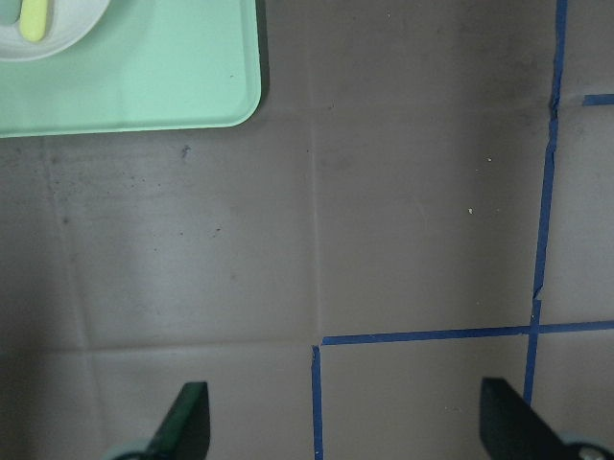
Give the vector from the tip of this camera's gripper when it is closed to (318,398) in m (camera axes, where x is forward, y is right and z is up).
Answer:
(0.328, 0.000, -0.125)

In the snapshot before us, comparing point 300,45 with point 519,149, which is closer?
point 300,45

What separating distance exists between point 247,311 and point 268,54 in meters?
0.251

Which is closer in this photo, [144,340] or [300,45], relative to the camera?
[300,45]

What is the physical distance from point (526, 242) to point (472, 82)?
169 mm

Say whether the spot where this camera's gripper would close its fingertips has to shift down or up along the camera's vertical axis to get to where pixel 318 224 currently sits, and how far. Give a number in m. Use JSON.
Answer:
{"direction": "up", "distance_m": 0.065}

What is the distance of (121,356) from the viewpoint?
46.7 cm

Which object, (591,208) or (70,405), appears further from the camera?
(70,405)

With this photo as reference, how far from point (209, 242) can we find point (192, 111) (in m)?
0.126

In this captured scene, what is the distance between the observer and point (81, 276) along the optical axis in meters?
0.443

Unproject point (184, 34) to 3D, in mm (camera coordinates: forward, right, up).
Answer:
(392, -109, 174)

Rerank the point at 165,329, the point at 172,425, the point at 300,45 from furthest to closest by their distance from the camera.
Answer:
the point at 165,329 → the point at 300,45 → the point at 172,425

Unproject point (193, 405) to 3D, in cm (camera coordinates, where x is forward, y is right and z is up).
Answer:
(12.9, -3.3, -5.1)

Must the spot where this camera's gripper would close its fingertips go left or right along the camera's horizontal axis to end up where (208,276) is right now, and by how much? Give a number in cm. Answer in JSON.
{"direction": "left", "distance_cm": 11.2}

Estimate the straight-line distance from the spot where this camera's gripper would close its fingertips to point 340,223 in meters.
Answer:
0.288

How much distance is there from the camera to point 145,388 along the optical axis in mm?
477

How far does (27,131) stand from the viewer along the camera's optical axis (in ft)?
1.334

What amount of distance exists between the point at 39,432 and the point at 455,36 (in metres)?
0.589

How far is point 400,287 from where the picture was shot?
45.9 cm

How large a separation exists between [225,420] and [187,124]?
1.045ft

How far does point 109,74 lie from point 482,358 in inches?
18.43

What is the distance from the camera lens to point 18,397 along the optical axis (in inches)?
18.67

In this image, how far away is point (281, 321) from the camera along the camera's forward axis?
0.464 metres

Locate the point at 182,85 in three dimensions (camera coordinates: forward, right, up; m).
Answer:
(0.402, -0.113, 0.132)

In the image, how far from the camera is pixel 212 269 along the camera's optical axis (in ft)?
1.466

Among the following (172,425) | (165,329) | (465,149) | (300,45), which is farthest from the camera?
(165,329)

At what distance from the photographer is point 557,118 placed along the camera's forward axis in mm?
420
